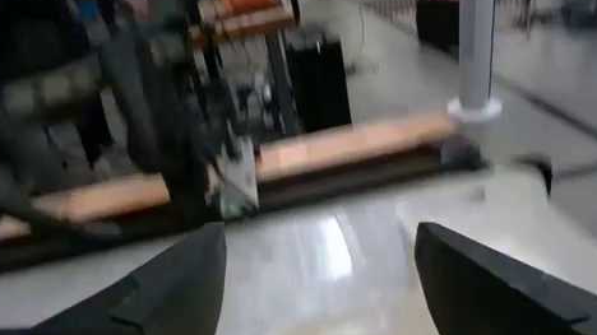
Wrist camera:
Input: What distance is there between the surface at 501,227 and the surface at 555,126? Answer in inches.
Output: 75.3
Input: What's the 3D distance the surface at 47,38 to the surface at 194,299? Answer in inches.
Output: 8.7
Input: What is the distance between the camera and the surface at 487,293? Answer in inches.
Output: 3.0
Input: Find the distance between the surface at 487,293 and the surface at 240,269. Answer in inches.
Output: 16.7
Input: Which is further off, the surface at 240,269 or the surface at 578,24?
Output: surface at 578,24
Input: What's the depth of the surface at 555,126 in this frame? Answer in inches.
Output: 79.4
